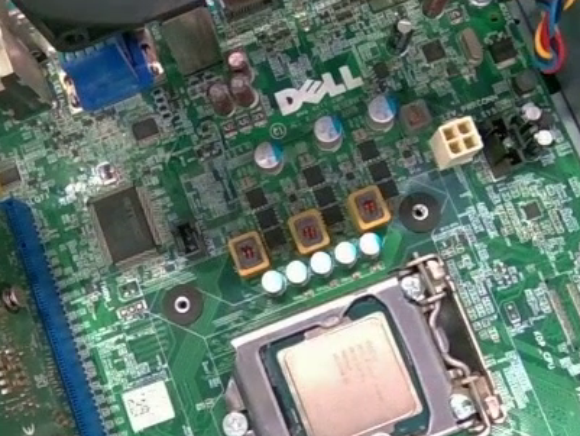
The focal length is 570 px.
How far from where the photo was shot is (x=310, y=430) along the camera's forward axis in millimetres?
155

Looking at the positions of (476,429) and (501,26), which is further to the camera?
(501,26)

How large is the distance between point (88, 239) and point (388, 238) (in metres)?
0.09

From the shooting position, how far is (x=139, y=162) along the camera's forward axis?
176 mm

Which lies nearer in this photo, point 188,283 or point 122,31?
point 122,31

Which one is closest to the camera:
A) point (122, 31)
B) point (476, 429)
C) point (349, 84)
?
point (122, 31)

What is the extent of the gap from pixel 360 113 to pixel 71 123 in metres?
0.09

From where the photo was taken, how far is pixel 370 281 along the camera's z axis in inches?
6.61

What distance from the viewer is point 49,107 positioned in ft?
0.59

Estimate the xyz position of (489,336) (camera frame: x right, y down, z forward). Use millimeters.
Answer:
(57, 34, 165)

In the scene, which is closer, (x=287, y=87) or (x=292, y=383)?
(x=292, y=383)

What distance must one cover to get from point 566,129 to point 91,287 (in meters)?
0.15

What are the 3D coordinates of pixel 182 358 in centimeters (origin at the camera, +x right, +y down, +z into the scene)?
(-3.2, 4.1, 16.5)

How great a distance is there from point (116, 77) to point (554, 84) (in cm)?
13.6

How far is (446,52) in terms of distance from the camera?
0.595ft

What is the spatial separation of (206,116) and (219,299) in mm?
56

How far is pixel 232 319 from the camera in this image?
0.17 meters

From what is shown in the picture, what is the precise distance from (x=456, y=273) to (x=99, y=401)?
0.11 metres

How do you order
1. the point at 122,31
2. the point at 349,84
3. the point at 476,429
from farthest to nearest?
the point at 349,84
the point at 476,429
the point at 122,31

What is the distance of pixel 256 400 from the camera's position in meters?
0.16

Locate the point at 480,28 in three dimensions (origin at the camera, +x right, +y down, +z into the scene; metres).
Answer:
(0.058, -0.058, 0.183)

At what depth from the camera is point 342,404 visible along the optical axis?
0.511 ft

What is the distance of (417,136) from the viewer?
17.6 centimetres
